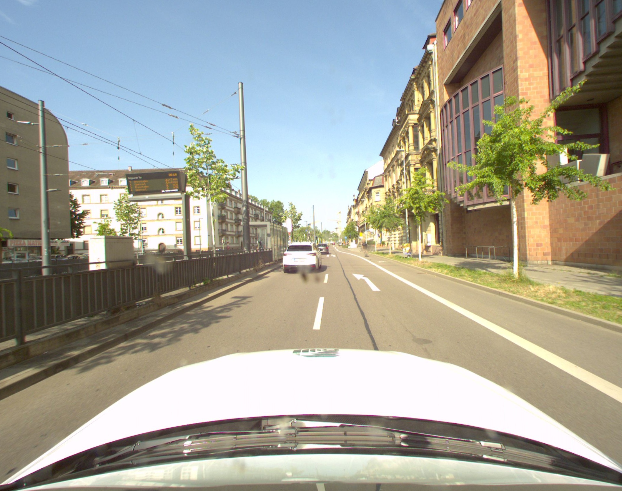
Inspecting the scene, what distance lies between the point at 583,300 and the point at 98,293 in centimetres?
984

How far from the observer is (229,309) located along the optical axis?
6.64m

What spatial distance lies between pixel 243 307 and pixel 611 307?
768 cm

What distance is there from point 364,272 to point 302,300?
7480 millimetres

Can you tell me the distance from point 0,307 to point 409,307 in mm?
6855

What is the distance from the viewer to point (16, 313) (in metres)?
3.64

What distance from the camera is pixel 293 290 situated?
29.9 feet

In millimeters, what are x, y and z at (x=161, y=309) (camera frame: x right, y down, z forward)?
(-3288, 1383, 6295)

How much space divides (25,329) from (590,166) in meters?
16.2

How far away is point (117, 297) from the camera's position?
209 inches

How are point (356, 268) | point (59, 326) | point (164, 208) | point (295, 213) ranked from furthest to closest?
1. point (164, 208)
2. point (295, 213)
3. point (356, 268)
4. point (59, 326)

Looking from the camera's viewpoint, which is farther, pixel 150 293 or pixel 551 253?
pixel 551 253

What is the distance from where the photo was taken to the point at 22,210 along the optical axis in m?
32.3

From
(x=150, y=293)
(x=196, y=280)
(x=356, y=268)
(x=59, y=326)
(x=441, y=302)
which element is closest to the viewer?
(x=59, y=326)

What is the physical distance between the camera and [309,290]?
29.7ft

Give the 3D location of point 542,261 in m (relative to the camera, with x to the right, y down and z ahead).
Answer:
(10.40, 0.71, 12.79)

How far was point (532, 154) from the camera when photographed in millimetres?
8425

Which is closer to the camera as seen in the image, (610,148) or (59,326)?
(59,326)

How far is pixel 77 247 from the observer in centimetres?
5896

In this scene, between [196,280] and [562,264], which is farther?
[562,264]

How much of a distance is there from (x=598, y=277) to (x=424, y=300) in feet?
20.5

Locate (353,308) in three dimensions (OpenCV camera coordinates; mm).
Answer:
(979, 1440, 6680)

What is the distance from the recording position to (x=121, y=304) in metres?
5.39
